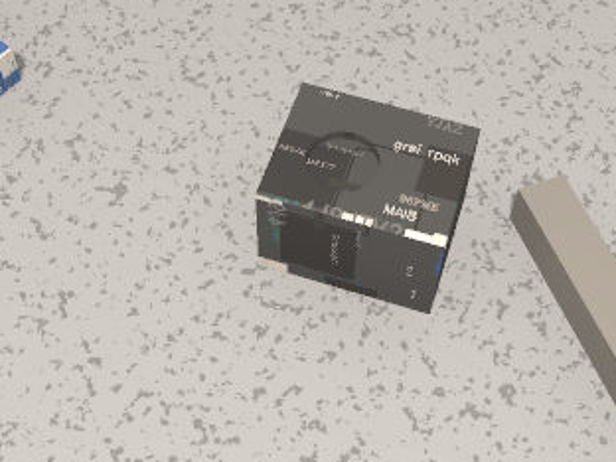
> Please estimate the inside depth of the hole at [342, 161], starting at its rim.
0.004m
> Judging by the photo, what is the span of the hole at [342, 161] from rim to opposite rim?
0.027m
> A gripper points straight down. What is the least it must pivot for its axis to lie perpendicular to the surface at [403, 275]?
90°
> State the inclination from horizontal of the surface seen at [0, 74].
90°
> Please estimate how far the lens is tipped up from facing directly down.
32°
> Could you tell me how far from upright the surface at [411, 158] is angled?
90°
